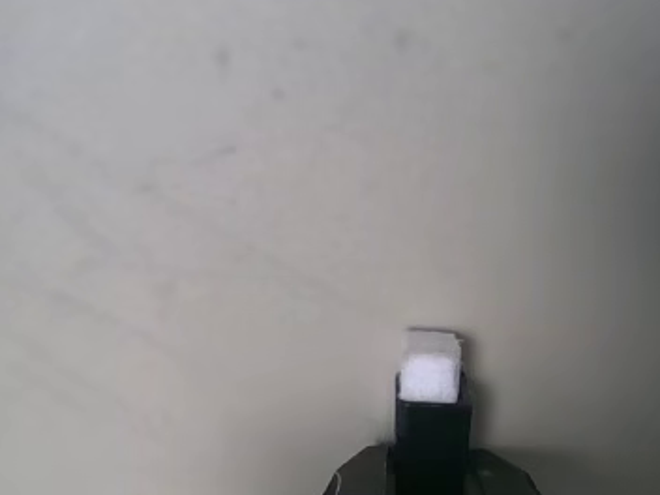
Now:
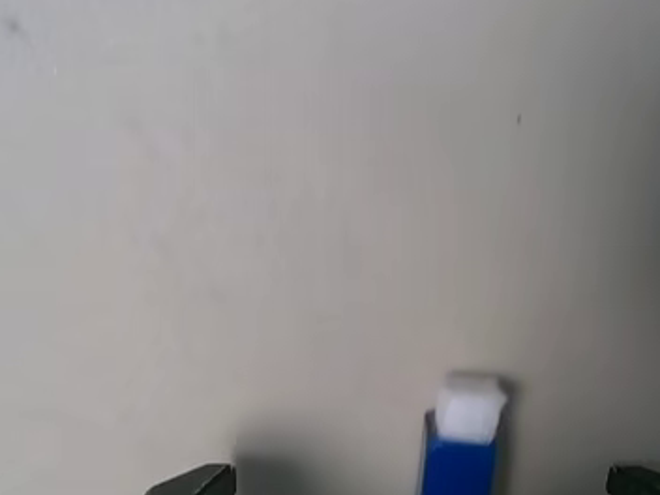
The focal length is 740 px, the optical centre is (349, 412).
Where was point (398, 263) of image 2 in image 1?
out of view
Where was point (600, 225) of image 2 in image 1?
out of view
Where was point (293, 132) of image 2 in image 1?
out of view
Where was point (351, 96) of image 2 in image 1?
out of view
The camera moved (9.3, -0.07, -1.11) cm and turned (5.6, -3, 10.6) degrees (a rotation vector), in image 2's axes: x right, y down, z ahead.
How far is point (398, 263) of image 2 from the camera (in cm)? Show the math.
Same point in image 1: out of view, so can't triangulate
Depth by eye ≈ 11.4 cm
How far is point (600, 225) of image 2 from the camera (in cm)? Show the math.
Same point in image 1: out of view, so can't triangulate
Depth by eye ≈ 11.0 cm
